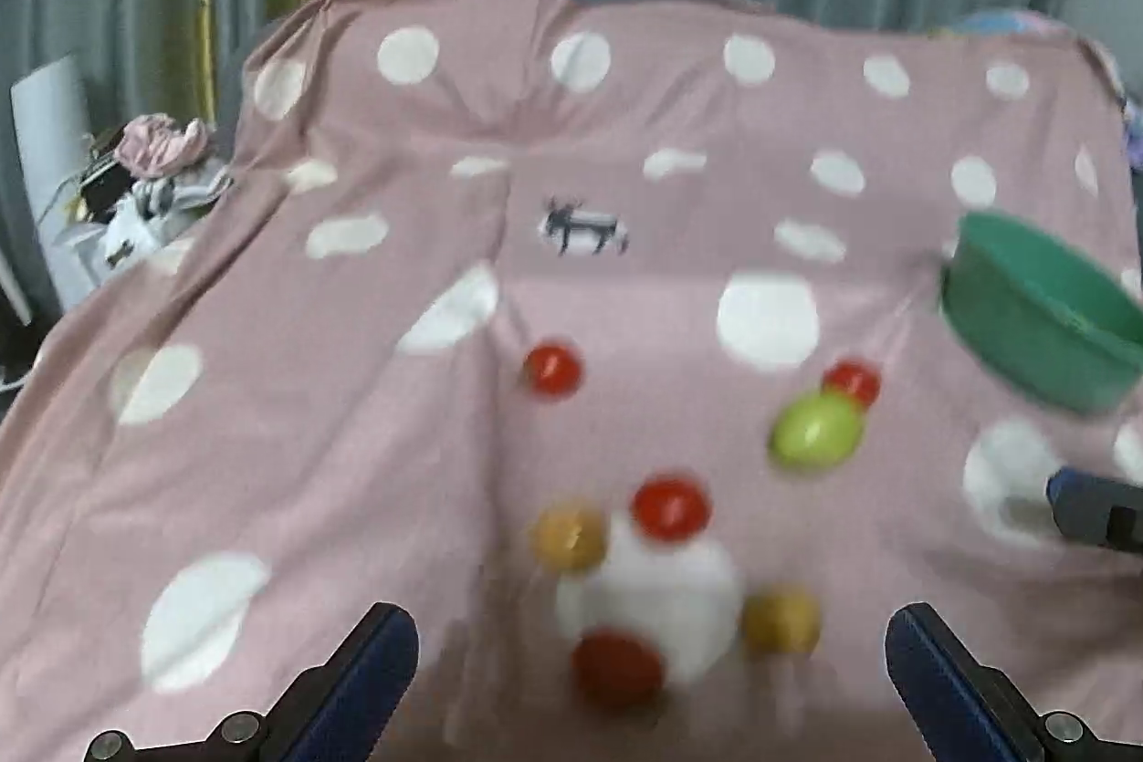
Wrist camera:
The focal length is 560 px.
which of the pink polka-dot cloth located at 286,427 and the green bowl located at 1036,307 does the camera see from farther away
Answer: the green bowl
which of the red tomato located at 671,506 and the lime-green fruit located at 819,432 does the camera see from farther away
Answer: the lime-green fruit
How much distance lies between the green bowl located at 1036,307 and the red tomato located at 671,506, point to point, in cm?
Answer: 27.5 centimetres
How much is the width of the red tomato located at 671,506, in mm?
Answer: 27 millimetres
